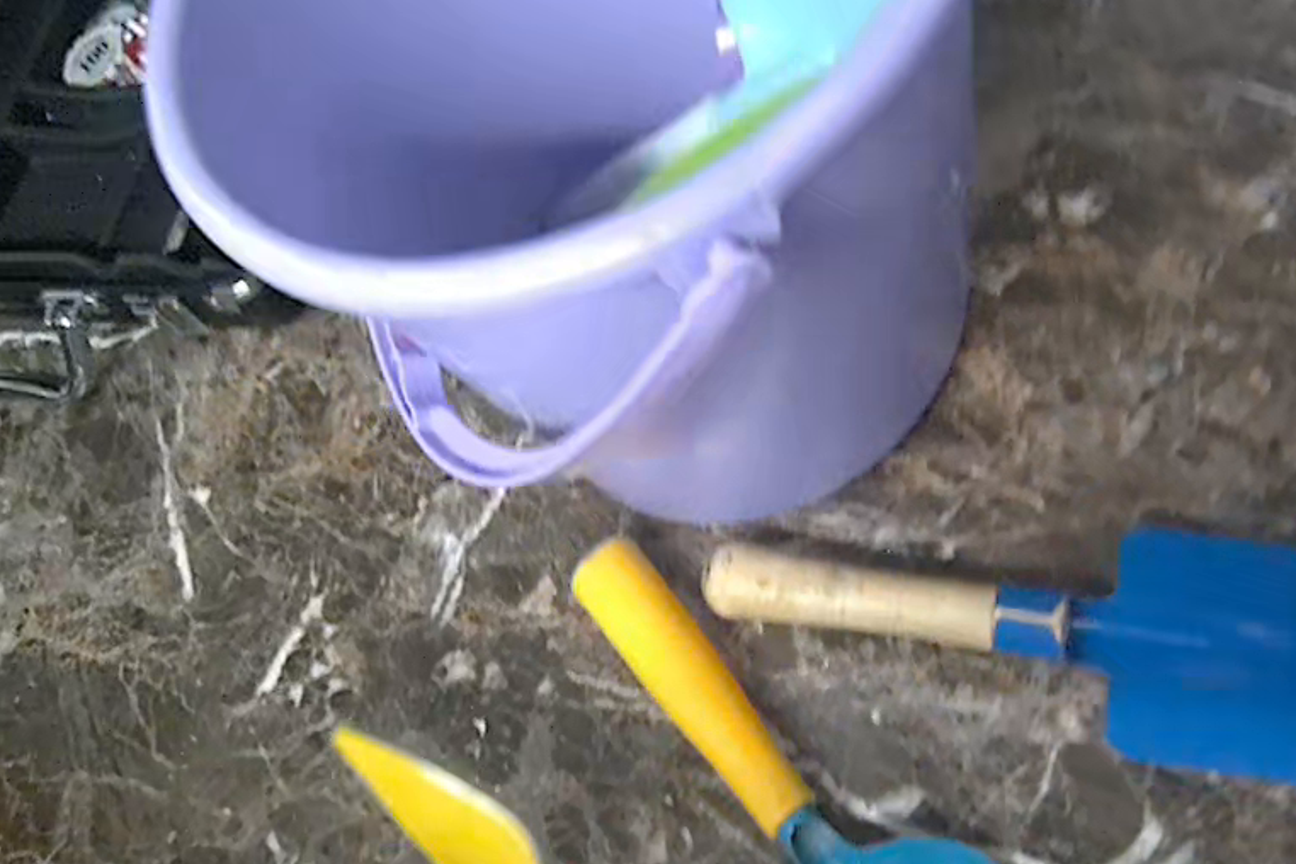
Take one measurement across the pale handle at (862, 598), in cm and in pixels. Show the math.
Actual size ≈ 8.7 cm
Endpoints: (703, 578), (995, 615)
Size in pixels = √((995 - 703)² + (615 - 578)²) = 294 px
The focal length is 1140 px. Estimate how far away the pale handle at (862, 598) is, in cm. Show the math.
Distance from the camera = focal length · actual size / size in pixels = 1140 · 8.7 / 294 = 33.7 cm
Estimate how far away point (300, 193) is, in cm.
30.0
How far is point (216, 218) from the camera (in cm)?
24.8
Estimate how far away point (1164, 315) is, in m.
0.363
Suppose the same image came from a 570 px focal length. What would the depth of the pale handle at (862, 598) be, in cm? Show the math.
Distance from the camera = focal length · actual size / size in pixels = 570 · 8.7 / 294 = 16.9 cm
